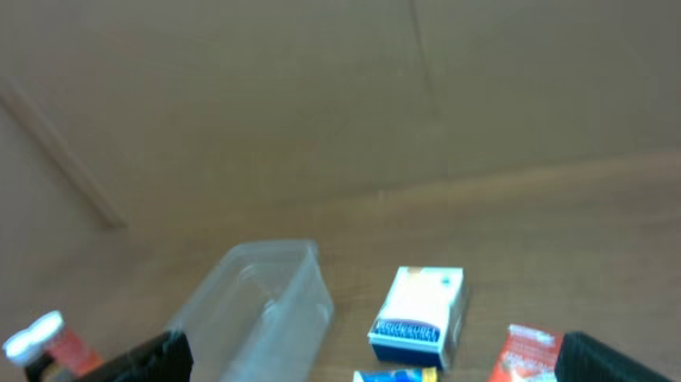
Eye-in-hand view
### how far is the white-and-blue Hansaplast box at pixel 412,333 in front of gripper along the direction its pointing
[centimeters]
22.5

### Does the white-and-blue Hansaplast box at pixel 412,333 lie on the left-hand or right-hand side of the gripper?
right

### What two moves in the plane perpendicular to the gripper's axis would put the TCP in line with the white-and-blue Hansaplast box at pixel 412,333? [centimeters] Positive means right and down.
4.2, 19.7

